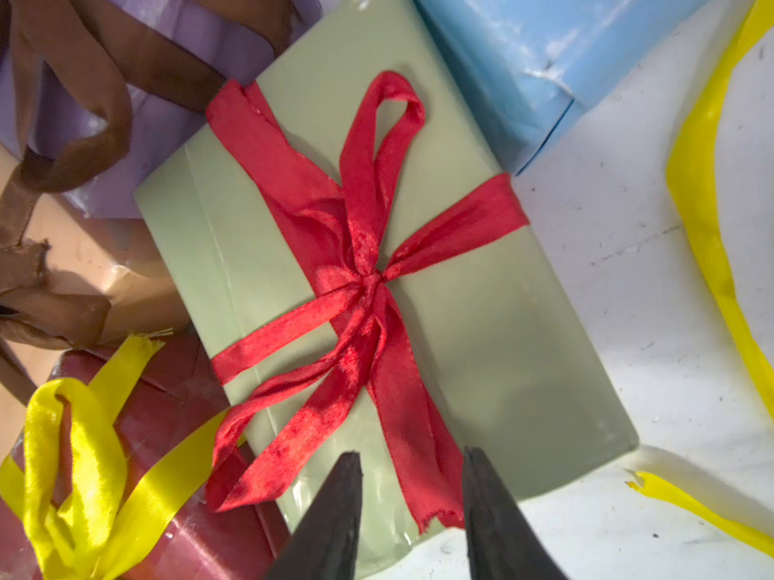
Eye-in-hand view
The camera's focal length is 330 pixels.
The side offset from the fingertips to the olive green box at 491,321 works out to three centimetres right.
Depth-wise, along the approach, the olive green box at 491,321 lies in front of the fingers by three centimetres.
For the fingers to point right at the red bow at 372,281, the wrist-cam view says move up.
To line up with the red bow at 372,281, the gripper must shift left.
